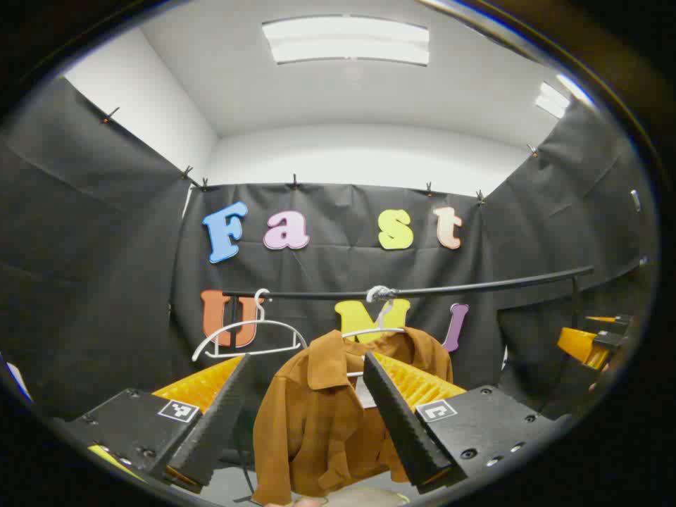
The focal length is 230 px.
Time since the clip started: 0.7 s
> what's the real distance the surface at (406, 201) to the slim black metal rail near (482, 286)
The slim black metal rail near (482, 286) lies at a distance from the surface at (406, 201) of about 87.0 cm.
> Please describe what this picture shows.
A fisheye view shows two black and yellow gripper jaws in front of a brown collared garment on a white hanger, with a black rail, an empty white hanger and colorful letters against dark curtains.
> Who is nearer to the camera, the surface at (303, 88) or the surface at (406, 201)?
From the camera's viewpoint, the closer of the surface at (303, 88) and the surface at (406, 201) is the surface at (406, 201).
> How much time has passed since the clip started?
0.7 seconds have passed since the clip started.
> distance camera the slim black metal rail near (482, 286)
The camera sees the slim black metal rail near (482, 286) at a depth of 32.3 cm.
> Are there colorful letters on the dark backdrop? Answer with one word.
Yes
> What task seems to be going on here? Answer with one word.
Hanging
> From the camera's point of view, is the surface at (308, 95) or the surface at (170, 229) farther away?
As for the surface at (170, 229) and the surface at (308, 95), the farther away is the surface at (308, 95).
